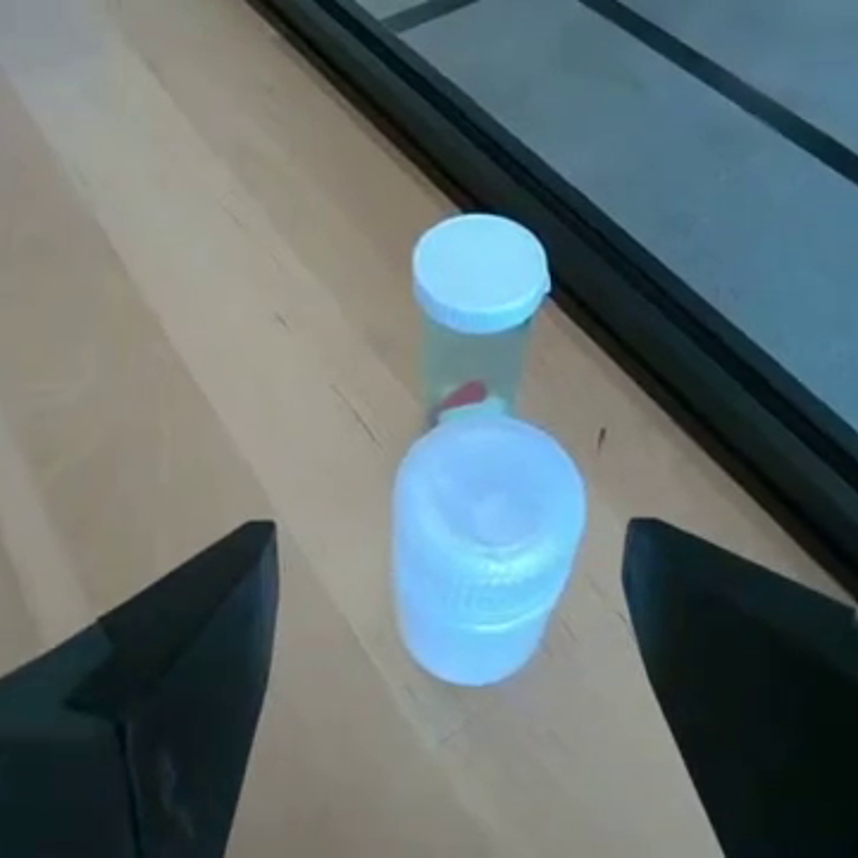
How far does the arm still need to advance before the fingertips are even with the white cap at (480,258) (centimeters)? Looks like 6.0 cm.
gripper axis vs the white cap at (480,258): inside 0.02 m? No
